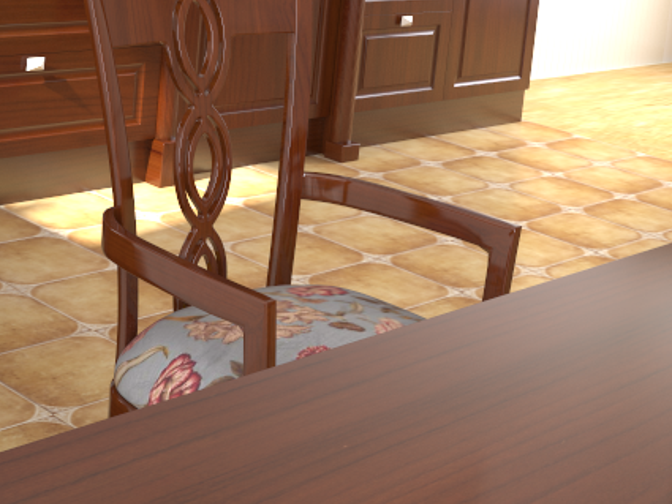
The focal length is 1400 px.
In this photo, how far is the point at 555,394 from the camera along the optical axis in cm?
96

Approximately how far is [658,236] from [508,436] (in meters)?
3.21

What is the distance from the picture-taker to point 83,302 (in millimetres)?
3149

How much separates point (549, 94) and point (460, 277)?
2.55 meters

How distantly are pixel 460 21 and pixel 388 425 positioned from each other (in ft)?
13.3

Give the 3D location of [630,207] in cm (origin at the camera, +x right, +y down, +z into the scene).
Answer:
(90, -13, 425)

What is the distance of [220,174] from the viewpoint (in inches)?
64.0

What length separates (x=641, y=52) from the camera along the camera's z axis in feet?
22.2

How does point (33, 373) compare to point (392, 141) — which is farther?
point (392, 141)

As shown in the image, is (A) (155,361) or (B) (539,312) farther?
(A) (155,361)

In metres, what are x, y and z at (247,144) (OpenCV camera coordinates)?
(-0.27, -0.33, 4.30)

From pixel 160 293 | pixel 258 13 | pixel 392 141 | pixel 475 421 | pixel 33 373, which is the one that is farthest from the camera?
pixel 392 141

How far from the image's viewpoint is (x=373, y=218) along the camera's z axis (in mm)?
3918

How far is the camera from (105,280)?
329 cm

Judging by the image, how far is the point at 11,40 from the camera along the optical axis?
3.58 meters

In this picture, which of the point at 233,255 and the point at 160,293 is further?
the point at 233,255

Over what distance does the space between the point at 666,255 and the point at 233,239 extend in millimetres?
2432

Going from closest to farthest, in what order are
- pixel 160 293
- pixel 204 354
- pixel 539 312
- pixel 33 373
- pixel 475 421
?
1. pixel 475 421
2. pixel 539 312
3. pixel 204 354
4. pixel 33 373
5. pixel 160 293

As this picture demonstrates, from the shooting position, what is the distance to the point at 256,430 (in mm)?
879

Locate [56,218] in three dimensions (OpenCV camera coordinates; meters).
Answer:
(-0.71, -0.09, 3.68)

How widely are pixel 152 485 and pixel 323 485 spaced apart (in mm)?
93

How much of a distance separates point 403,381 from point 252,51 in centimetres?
329

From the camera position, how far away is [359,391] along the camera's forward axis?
944 millimetres
